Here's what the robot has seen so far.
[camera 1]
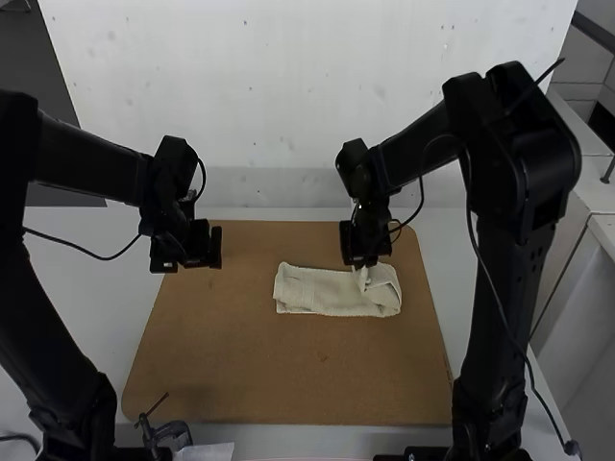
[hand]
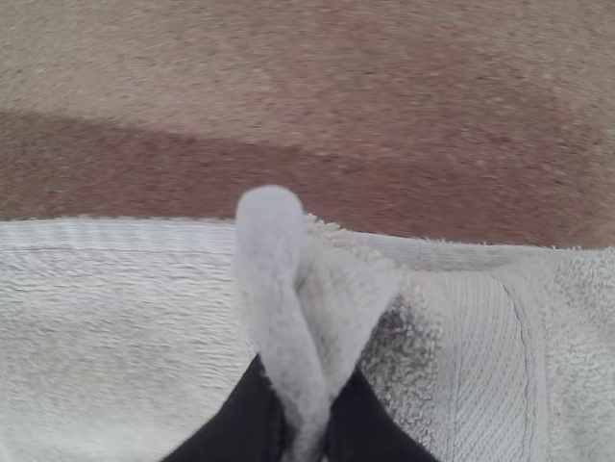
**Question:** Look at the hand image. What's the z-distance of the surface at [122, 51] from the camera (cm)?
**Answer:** Approximately 15 cm.

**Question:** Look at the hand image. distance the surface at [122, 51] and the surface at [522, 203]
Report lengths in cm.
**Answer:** Approximately 14 cm.

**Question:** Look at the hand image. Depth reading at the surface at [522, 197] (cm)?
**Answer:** Approximately 15 cm.

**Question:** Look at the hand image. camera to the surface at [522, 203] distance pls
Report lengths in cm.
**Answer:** Approximately 15 cm.

